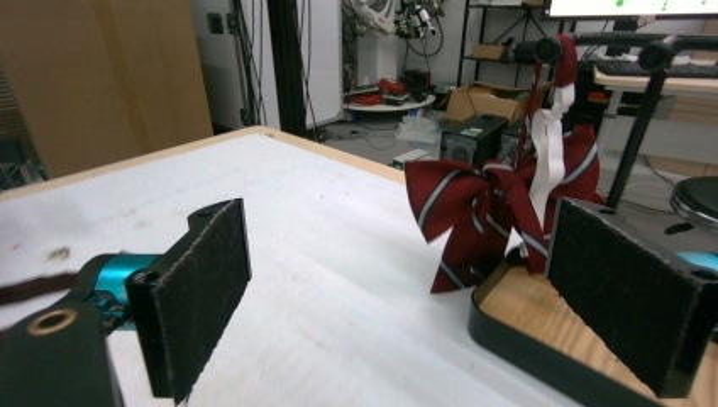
Any idea how far the surface at (673,72) is from the surface at (503,77)?
about 1.9m
Could you check which is nearer to the camera, the surface at (220,131) or the surface at (414,46)?
the surface at (220,131)
How do the surface at (503,77) and the surface at (161,66) compare, which is closer to the camera?
the surface at (161,66)
Camera-wise, the surface at (298,58) or the surface at (197,112), which is closer?
the surface at (298,58)
Find the depth of the surface at (673,72).
about 1.1m
